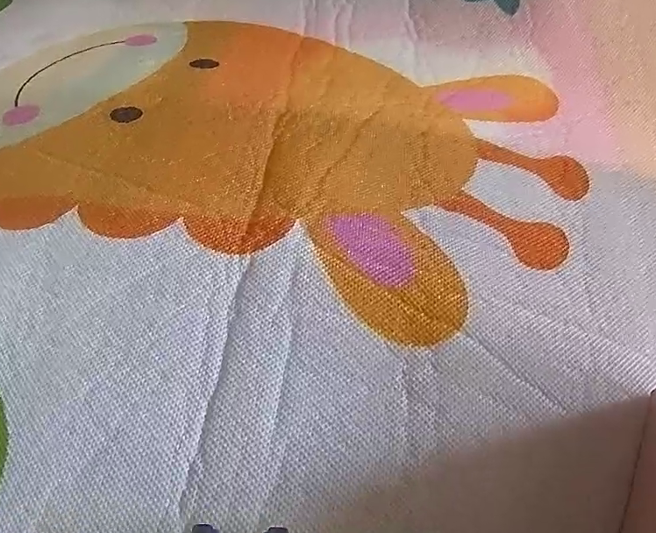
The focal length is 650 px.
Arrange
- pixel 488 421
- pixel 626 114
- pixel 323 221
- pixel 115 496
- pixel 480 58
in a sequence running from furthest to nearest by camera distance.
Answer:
pixel 480 58 → pixel 626 114 → pixel 323 221 → pixel 488 421 → pixel 115 496

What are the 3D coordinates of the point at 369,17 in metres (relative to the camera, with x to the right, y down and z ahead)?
(0.027, -0.146, 0.362)

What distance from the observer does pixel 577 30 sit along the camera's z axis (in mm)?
312

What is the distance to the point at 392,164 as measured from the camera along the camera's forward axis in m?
0.26

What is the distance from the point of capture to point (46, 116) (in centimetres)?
28.2

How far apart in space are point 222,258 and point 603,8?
9.49 inches

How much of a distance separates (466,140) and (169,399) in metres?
0.17

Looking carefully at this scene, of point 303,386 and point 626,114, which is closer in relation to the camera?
point 303,386

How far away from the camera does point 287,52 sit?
33.5cm

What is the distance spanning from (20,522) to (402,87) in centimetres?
25.4

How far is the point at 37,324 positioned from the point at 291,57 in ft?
0.65

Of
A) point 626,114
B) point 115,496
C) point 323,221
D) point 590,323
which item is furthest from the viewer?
point 626,114

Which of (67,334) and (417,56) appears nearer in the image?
(67,334)

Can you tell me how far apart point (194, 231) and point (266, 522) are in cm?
10.8

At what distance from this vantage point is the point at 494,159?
0.892 feet

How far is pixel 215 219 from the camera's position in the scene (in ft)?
0.77

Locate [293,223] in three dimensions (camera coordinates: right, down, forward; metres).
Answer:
(-0.012, -0.016, 0.235)

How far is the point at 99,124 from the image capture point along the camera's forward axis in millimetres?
276

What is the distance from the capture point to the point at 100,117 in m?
0.28

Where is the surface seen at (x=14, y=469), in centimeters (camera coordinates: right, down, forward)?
(-9.2, 5.8, 17.0)

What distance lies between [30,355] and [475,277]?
0.500 feet

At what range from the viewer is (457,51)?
0.34 meters
